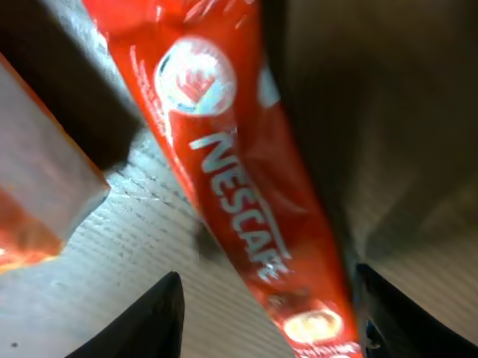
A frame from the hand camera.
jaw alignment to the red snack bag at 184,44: left 1.4 centimetres; up 6.9 centimetres
